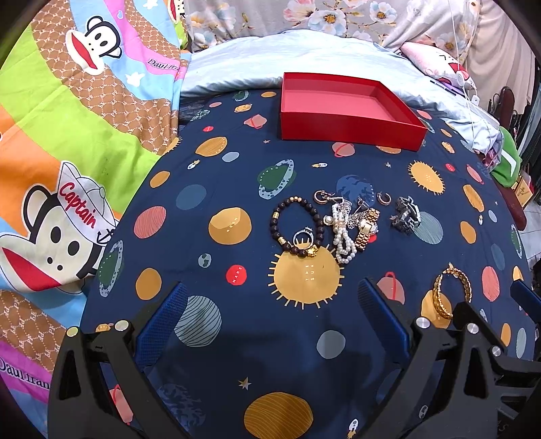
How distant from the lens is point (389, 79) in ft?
1.470

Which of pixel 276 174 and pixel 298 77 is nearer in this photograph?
pixel 276 174

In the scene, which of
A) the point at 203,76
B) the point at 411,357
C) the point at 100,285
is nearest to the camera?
the point at 411,357

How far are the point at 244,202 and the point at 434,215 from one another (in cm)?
24.2

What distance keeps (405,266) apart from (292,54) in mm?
754

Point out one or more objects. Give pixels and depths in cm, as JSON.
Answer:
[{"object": "planet-print sheet", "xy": [237, 189], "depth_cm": 24.8}]

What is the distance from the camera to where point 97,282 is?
18.0 centimetres

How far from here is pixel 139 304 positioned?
0.167m

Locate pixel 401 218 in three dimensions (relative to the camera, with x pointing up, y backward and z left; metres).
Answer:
(0.001, -0.190, -0.139)

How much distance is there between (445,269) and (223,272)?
0.239 meters

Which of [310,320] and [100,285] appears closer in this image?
[310,320]

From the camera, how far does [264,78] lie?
1.376 ft

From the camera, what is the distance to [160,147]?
0.366 metres

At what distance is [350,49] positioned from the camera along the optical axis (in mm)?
717

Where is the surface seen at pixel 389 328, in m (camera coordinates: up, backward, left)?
(-0.047, -0.071, -0.052)

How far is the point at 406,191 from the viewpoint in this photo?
9.10 inches

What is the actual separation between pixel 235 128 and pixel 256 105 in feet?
0.340

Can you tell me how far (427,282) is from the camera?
0.532 ft
